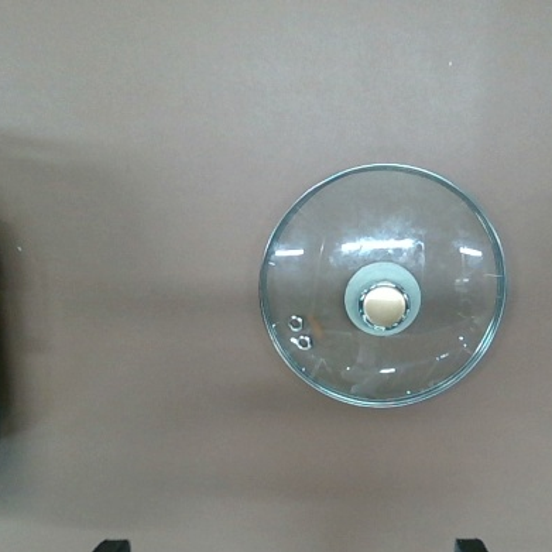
Looking at the picture, what's the actual width of the lid at x=383, y=281?
a) 45.3 cm b) 23.9 cm c) 86.0 cm
Answer: b
Distance of the lid at x=383, y=281 from the lens?
a) 49.2 cm b) 24.5 cm
Answer: a
